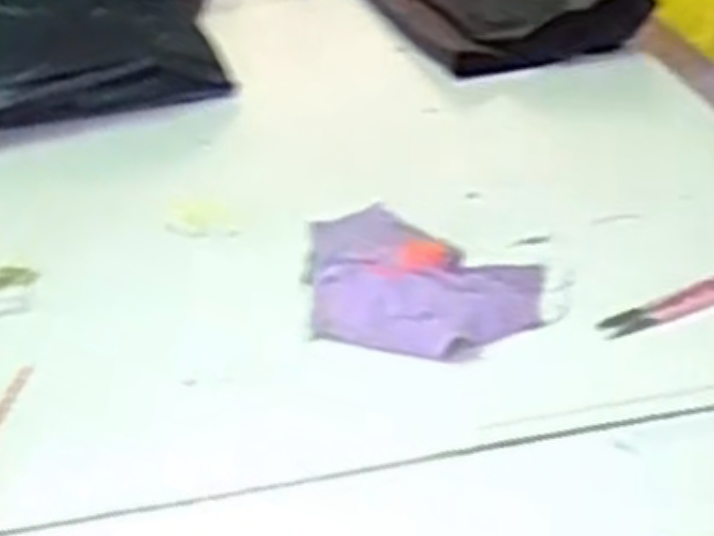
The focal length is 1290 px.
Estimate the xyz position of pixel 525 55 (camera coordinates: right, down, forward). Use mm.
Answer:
(174, -219, 1322)

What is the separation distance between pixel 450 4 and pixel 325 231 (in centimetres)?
64.1

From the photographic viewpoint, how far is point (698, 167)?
3.288 ft

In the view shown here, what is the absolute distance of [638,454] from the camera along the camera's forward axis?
2.210 feet

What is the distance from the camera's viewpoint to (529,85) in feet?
4.185

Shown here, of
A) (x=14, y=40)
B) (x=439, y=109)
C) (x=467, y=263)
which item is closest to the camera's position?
(x=467, y=263)

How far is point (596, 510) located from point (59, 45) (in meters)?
1.095

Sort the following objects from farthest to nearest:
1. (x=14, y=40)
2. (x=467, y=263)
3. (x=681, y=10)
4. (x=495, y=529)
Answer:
1. (x=681, y=10)
2. (x=14, y=40)
3. (x=467, y=263)
4. (x=495, y=529)

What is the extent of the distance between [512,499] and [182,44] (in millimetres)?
862

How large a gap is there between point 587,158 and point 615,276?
7.62 inches

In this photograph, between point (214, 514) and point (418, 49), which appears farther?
point (418, 49)

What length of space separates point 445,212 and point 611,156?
0.500 ft

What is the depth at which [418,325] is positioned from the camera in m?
0.791

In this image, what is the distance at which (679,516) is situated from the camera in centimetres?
61.9

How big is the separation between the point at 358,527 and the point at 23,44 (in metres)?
1.022

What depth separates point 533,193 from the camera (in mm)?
978

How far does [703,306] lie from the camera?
80.4 cm

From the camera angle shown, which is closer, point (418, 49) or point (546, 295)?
point (546, 295)

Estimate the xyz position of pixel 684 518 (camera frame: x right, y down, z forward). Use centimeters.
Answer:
(16.0, 12.2, 61.7)

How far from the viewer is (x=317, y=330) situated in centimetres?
83.0

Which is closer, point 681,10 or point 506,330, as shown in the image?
point 506,330

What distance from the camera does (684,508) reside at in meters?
0.623

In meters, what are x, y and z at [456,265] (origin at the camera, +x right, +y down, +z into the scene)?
(0.068, -0.002, 0.872)
